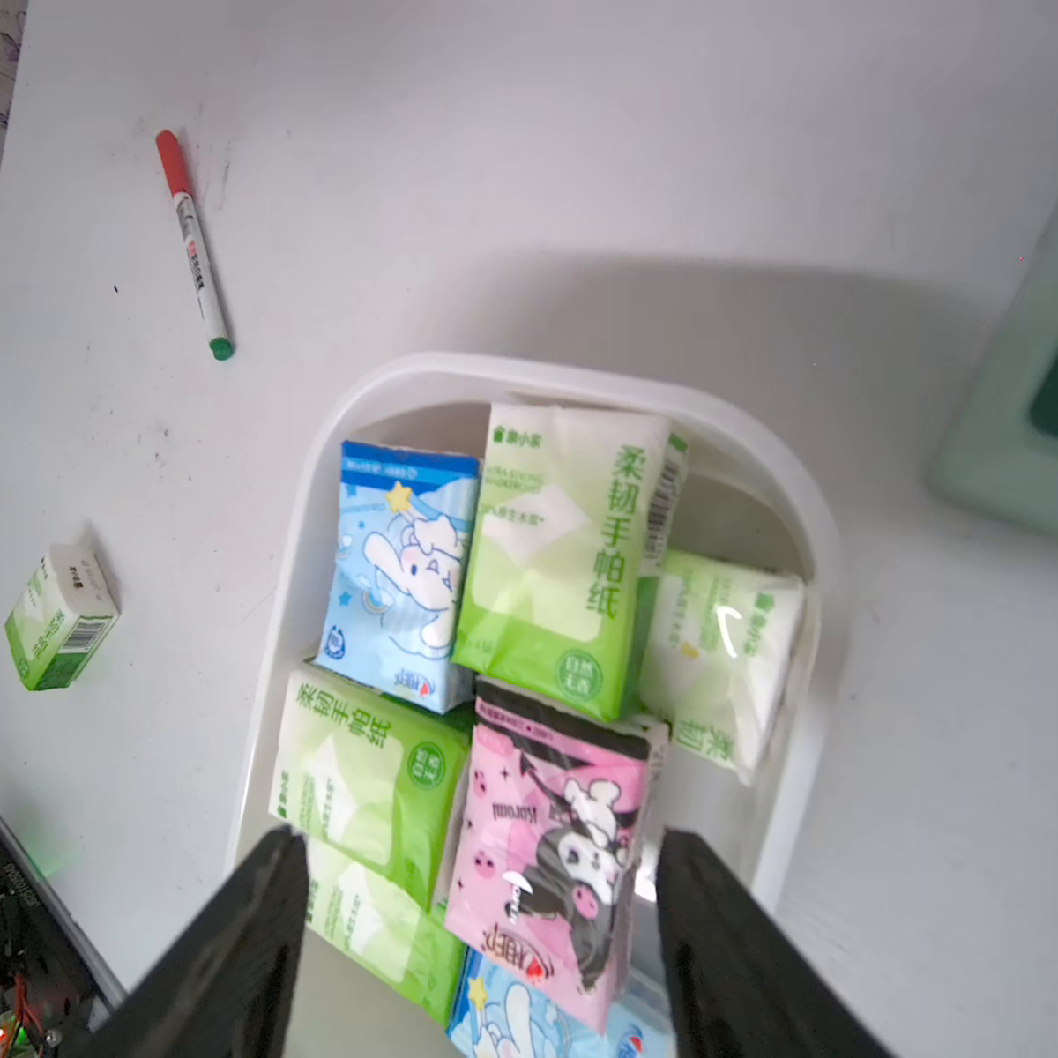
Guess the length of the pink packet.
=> around 2.7 inches
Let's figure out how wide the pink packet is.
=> around 1.9 inches
